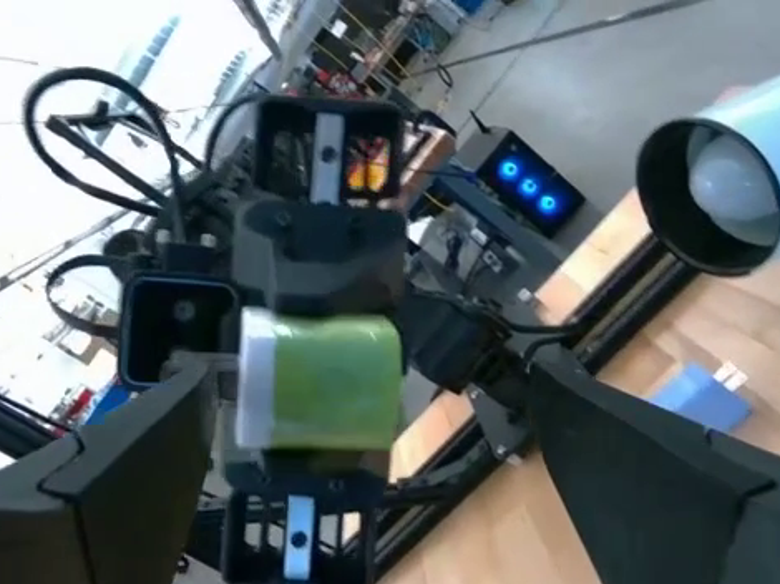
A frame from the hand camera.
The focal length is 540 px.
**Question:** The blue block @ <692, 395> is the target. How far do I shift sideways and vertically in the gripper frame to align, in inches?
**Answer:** right: 9.7in, down: 5.6in

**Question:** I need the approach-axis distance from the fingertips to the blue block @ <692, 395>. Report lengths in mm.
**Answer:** roughly 235mm

